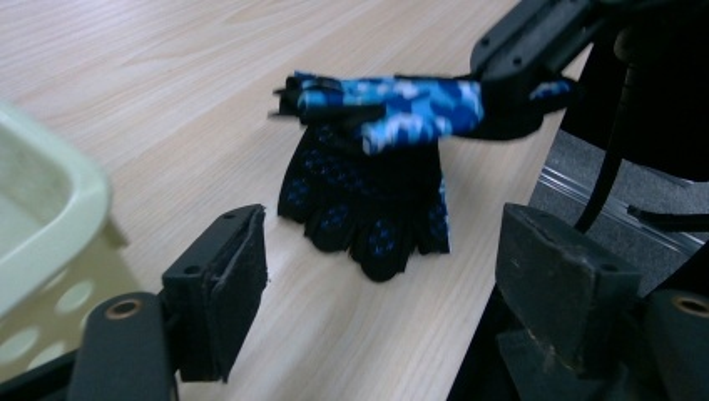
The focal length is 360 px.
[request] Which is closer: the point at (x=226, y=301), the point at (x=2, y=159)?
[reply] The point at (x=226, y=301).
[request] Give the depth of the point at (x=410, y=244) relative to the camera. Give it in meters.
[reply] 0.179 metres.
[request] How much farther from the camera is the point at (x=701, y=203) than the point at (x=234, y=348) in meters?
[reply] 1.170 metres.
